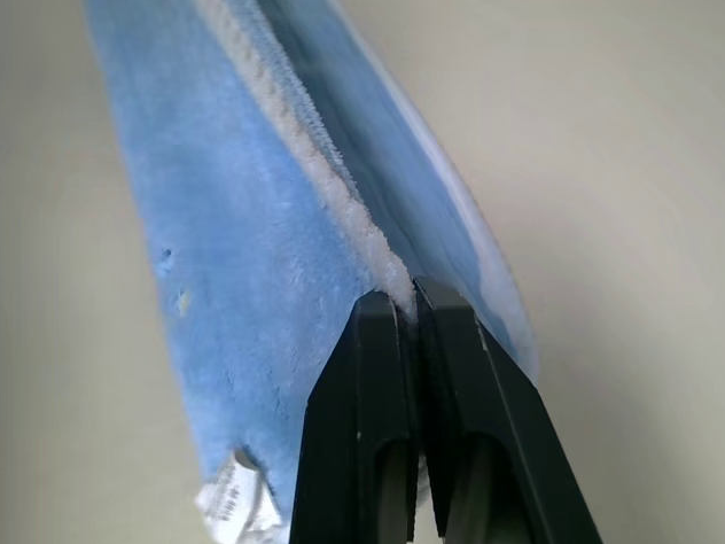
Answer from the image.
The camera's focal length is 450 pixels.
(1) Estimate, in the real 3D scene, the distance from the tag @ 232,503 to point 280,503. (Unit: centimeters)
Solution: ~1.4cm
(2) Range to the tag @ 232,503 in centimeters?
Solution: ~12.4cm
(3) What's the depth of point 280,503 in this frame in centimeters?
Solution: ~12.1cm
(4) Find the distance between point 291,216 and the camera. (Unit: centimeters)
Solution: ~13.6cm
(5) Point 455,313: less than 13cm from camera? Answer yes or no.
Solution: Yes
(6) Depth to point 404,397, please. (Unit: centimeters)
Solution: ~6.3cm
